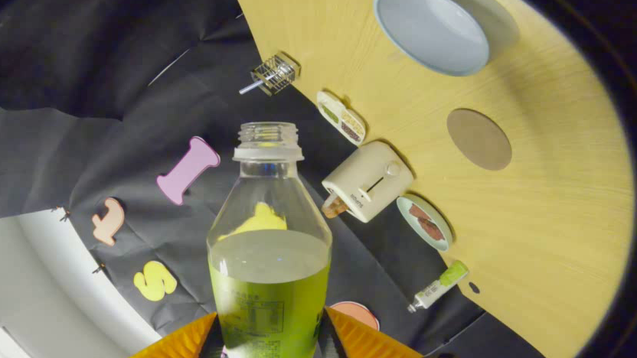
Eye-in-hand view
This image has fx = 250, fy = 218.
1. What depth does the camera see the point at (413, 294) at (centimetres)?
77.9 centimetres
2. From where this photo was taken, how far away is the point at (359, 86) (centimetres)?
53.3 centimetres
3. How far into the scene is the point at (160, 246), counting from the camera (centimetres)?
79.0 centimetres
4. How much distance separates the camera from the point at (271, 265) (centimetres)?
8.9 centimetres
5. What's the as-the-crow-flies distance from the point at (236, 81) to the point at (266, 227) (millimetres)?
886 millimetres
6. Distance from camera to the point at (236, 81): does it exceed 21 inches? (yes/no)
yes
